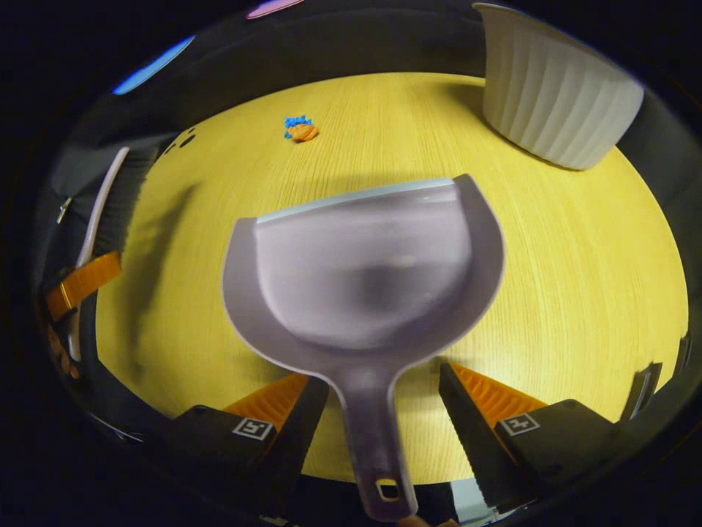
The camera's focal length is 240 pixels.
Compare the depth of the spot at (x=465, y=390) and the spot at (x=498, y=209); which is closer to the camera? Reply in plain English.
Answer:
Between the spot at (x=465, y=390) and the spot at (x=498, y=209), the one that comes first in depth is the spot at (x=465, y=390).
checking depth order, the spot at (x=293, y=226) or the spot at (x=514, y=400) nearer the camera? Reply in plain English.
Answer:
Comparing how far the spot at (x=293, y=226) and the spot at (x=514, y=400) are from the camera, the nearer is the spot at (x=514, y=400).
What's the straight distance from the spot at (x=465, y=390) over to the spot at (x=514, y=400)? Reply in plain English.
Answer:
The Euclidean distance from the spot at (x=465, y=390) to the spot at (x=514, y=400) measures 2.7 cm.
Identify whichever of the spot at (x=471, y=403) and the spot at (x=368, y=217) lies farther from the camera. Reply in plain English.
Answer:
In terms of distance to the camera, between the spot at (x=471, y=403) and the spot at (x=368, y=217) the larger belongs to the spot at (x=368, y=217).
How far off is the spot at (x=368, y=217) from the spot at (x=293, y=226)? Reply in plain English.
Answer:
The direct distance between the spot at (x=293, y=226) and the spot at (x=368, y=217) works out to 6.2 cm.
Need depth of the spot at (x=497, y=387) from the camera. Reply in plain English.
Answer:
The depth of the spot at (x=497, y=387) is 8.5 cm.
